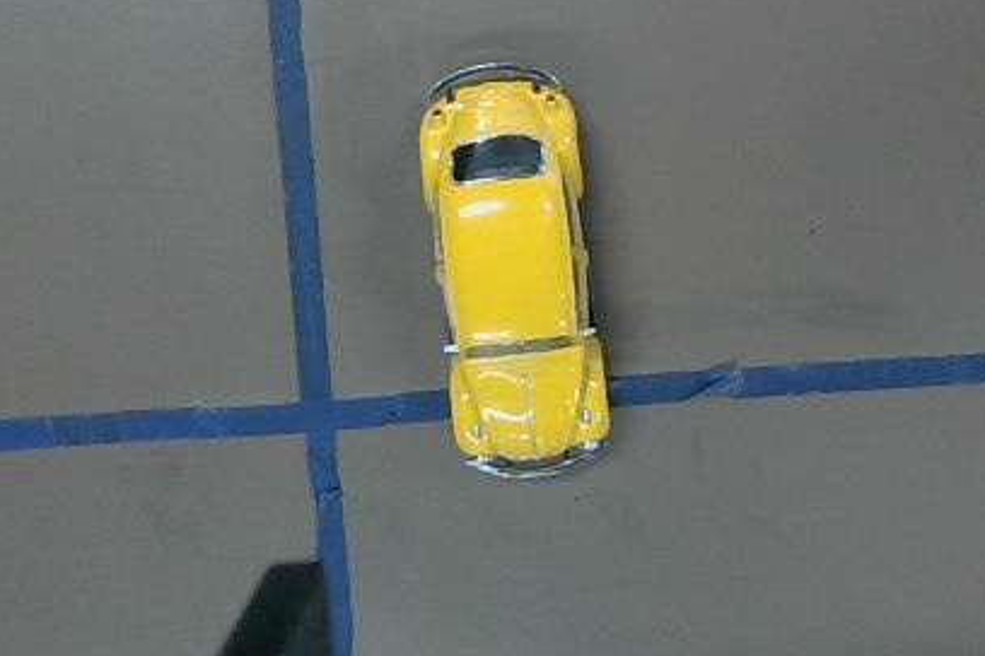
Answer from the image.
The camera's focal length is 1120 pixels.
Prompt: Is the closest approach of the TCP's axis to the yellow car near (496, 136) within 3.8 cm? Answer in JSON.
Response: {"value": false}

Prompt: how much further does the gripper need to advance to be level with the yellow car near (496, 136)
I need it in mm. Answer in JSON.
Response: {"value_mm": 169}

